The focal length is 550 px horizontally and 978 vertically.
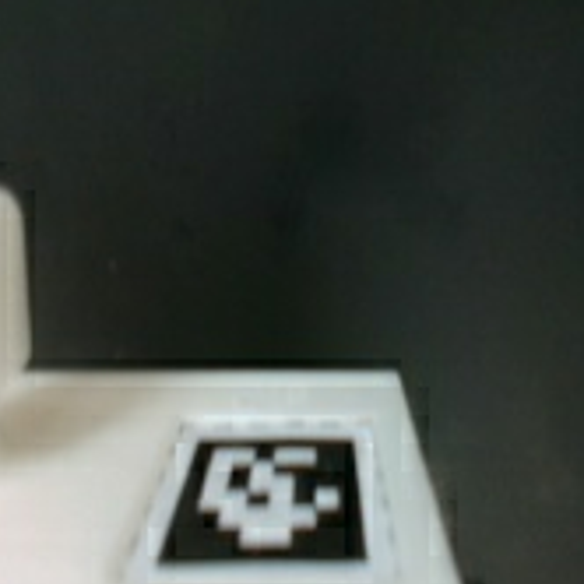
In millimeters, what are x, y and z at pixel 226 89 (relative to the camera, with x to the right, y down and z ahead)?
(-14, -24, 120)

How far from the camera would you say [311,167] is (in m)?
0.121

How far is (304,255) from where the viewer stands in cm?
12.5

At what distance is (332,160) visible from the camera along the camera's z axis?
0.120m

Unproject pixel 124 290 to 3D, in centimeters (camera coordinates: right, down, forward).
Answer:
(-3.8, 0.0, 13.1)

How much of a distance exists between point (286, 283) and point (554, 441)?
66 millimetres

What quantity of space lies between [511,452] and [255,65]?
78 millimetres

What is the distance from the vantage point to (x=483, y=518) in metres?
0.133

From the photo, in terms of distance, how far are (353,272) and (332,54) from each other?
27mm

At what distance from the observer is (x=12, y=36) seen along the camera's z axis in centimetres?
12.2

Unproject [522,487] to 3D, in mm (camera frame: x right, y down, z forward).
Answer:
(56, 26, 131)

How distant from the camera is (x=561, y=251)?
119 mm

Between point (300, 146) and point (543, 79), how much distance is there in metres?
0.051

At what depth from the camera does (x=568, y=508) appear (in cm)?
13.1

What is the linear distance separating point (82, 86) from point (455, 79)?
79 mm

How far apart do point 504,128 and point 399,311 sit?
31 millimetres

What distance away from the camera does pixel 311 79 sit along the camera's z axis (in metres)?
0.118

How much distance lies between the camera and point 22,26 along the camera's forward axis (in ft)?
0.398
